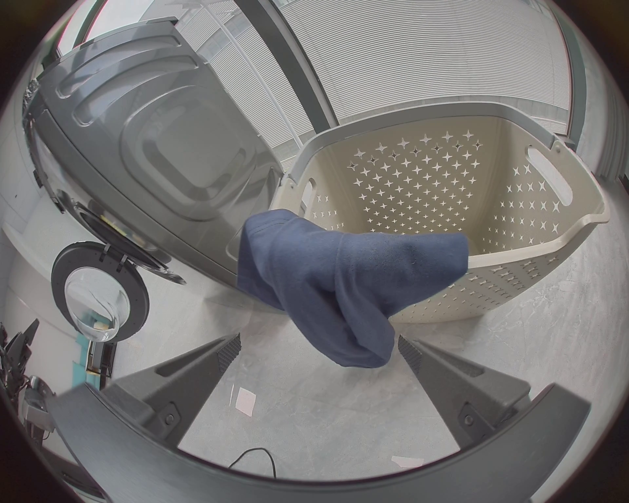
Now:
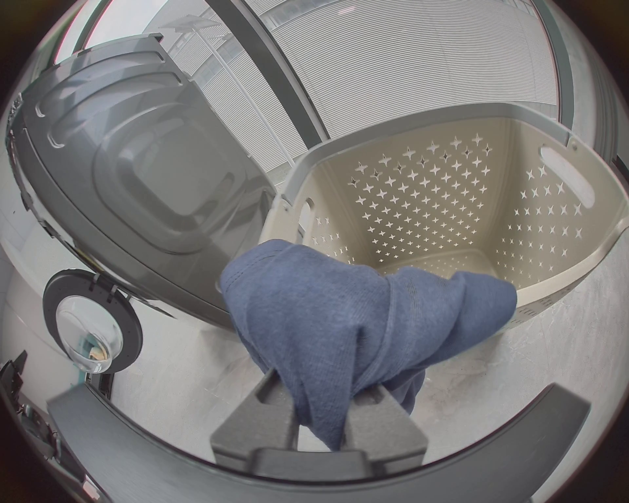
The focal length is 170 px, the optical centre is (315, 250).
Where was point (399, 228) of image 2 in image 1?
[392, 209]
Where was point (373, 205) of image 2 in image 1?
[369, 187]
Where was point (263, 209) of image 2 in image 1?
[270, 185]
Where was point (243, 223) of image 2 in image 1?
[251, 196]
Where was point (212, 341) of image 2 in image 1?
[214, 308]
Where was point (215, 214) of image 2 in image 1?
[227, 188]
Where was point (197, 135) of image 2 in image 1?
[211, 114]
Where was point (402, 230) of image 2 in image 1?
[395, 212]
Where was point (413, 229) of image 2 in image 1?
[405, 211]
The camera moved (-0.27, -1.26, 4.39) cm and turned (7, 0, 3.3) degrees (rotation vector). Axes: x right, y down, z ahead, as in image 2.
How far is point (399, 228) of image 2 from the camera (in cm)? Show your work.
Same point in image 1: (392, 209)
Lens distortion: small
Without the rotation = (392, 209) rotated by (-7, 0, -3.3) degrees = (388, 226)
Parallax in x = 388 − 399 = -11 px
Pixels from centre = 388 − 315 = 73 px
Depth = (focal length × move right − pixels from centre × move ahead) / parallax = (170 × (-0.27) − 73 × 4.39) / (-11) = (-45.9 − 320.47) / (-11) = -366.37 / (-11) = 33.3 cm
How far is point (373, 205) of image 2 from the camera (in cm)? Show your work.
Same point in image 1: (369, 187)
Lens distortion: small
Without the rotation = (369, 187) rotated by (-7, 0, -3.3) degrees = (364, 207)
Parallax in x = 364 − 373 = -9 px, too small to triangulate
Depth by eye ≈ 30.3 cm
